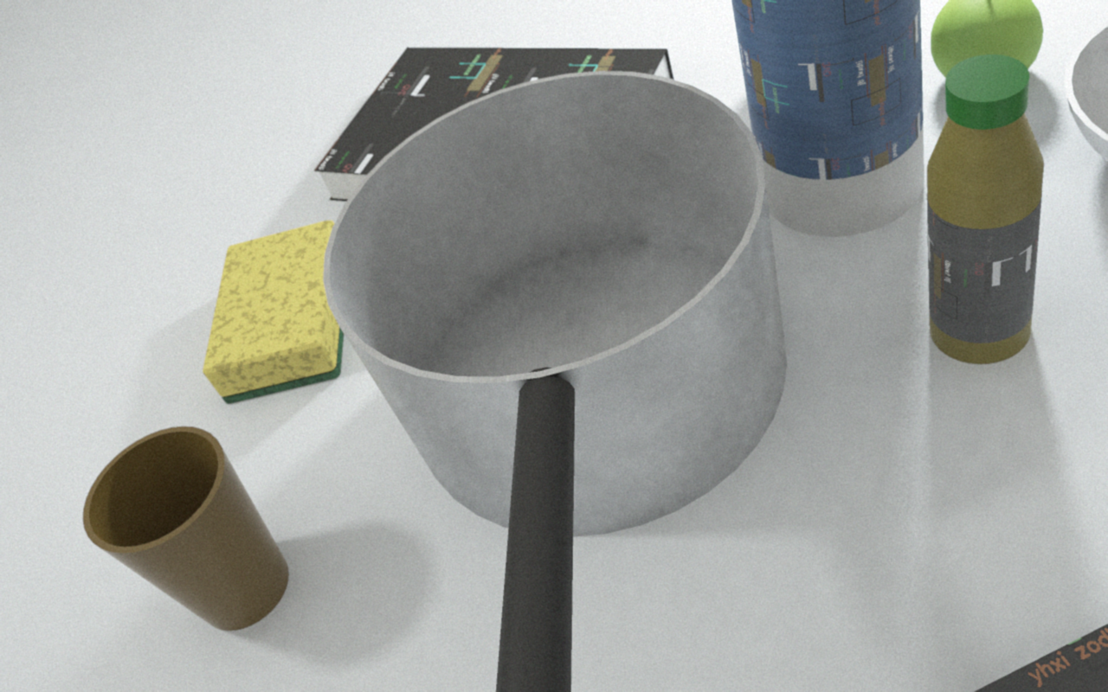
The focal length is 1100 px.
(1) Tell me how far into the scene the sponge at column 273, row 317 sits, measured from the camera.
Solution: 61.6 cm
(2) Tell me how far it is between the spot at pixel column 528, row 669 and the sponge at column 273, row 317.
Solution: 35.9 cm
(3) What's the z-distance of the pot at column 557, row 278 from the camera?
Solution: 61.6 cm
